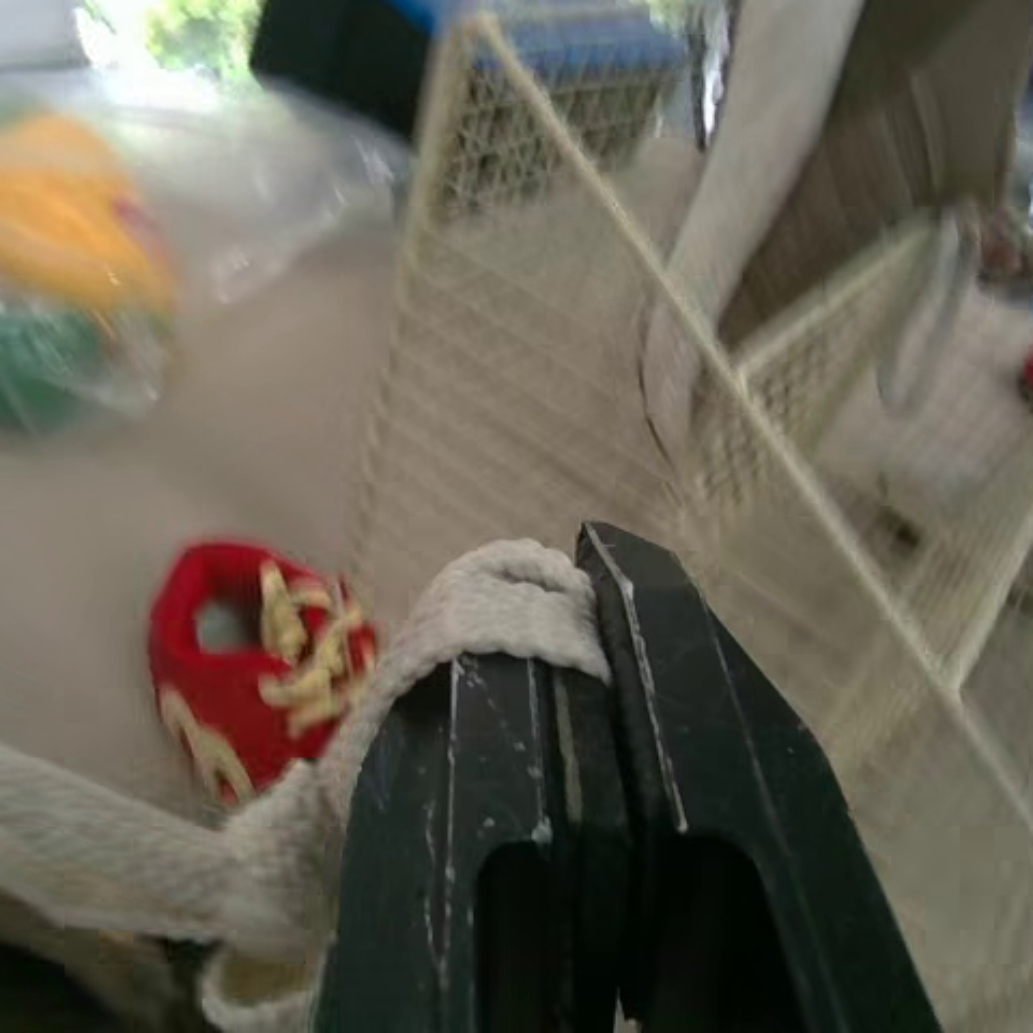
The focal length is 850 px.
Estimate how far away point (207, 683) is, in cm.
26.5
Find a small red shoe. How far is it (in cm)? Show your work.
Pixel: (255, 704)
Edges: (160, 712), (346, 592)
Size in the image = √((346 − 160)² + (712 − 592)²) = 221 px
True size ≈ 7.4 cm
Depth = focal length × true size ÷ size in the image = 850 × 7.4 ÷ 221 = 28.5 cm
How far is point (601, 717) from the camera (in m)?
0.066
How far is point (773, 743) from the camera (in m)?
0.063
